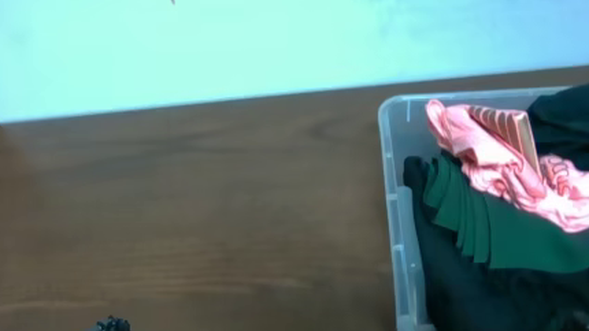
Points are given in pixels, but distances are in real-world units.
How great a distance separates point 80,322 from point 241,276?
167mm

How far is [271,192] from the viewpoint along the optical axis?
56.0cm

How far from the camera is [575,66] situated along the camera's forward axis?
2.186 ft

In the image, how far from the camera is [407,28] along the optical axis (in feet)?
2.081

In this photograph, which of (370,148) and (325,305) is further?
(370,148)

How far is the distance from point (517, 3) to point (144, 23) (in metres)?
0.521

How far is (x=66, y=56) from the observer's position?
678mm

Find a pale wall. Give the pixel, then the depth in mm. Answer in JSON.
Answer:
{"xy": [237, 3], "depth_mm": 619}

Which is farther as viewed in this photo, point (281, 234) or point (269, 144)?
point (269, 144)

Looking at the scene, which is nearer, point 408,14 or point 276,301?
point 276,301

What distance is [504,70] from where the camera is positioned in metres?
0.678

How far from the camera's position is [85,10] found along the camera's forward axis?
2.067 feet

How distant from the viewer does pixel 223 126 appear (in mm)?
670

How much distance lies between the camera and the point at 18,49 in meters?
0.671

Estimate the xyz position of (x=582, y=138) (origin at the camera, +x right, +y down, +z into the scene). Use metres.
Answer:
(0.226, -0.021, 0.329)

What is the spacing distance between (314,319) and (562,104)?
0.298m

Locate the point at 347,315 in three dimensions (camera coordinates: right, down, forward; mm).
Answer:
(52, 146, 425)

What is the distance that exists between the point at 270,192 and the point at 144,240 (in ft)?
0.516
